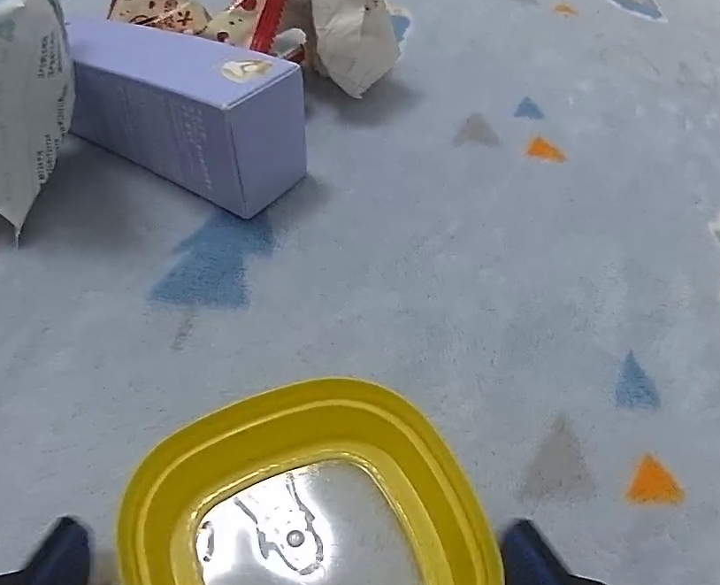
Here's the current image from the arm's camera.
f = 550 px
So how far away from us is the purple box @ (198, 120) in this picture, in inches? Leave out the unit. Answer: 5.8
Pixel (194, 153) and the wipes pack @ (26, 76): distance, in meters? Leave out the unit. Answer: 0.061
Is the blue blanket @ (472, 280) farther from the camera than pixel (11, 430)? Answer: yes
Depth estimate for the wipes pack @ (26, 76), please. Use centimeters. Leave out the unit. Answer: 13.7
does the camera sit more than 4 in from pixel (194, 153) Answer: yes
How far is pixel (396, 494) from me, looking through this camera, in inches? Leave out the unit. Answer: 4.6
